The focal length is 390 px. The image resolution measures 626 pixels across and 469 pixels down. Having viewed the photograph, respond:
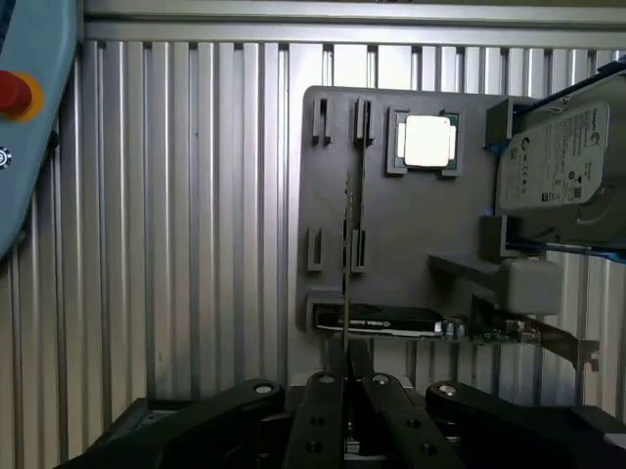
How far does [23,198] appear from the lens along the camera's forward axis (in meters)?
0.304

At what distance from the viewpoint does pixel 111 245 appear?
1.123ft

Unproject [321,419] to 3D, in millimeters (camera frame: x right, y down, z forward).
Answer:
(2, 41, 87)

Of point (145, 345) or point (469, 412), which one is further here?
point (145, 345)

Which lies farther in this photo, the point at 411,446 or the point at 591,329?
the point at 591,329

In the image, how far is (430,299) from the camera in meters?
0.343

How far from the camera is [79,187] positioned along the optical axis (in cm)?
34.1

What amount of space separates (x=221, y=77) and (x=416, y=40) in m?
0.177

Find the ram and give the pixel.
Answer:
(345, 255)

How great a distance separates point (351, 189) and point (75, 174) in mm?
246

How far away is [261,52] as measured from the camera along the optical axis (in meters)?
0.341

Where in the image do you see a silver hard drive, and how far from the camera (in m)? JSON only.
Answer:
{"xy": [558, 171], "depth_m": 0.255}

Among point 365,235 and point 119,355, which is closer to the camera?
point 365,235

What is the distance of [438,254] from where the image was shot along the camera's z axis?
1.121ft

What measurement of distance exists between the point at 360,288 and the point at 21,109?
12.06 inches

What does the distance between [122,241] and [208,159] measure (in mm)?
106

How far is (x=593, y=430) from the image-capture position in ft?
1.007

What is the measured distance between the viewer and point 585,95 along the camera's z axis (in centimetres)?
23.5

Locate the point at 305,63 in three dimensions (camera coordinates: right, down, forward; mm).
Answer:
(-6, -156, 340)

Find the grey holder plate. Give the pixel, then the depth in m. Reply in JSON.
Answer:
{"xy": [391, 263], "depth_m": 0.341}
